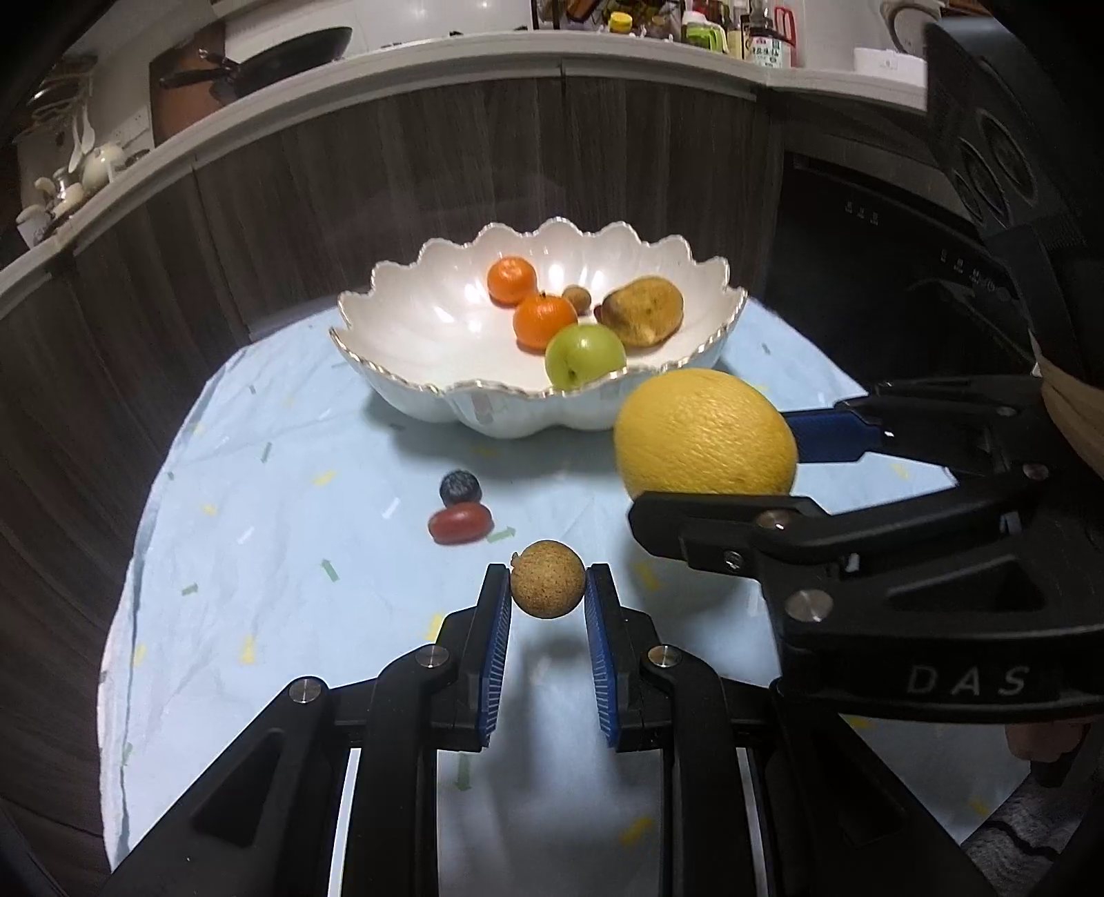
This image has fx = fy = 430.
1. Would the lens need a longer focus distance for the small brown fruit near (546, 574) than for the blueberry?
No
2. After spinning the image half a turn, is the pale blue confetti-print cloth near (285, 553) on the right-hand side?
Yes
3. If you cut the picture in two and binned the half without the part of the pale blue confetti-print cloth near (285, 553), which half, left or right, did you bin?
Right
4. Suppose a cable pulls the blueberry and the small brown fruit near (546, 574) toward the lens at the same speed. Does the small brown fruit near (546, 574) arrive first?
Yes
